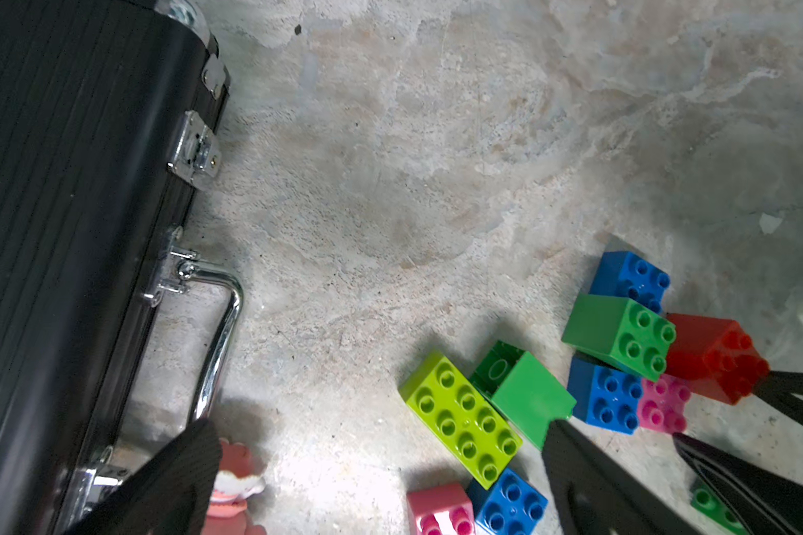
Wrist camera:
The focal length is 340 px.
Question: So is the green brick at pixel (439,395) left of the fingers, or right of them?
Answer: Right

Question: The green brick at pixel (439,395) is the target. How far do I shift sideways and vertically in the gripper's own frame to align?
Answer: 3 cm to the right, 7 cm down

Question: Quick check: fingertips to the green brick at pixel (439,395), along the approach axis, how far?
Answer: About 6 cm

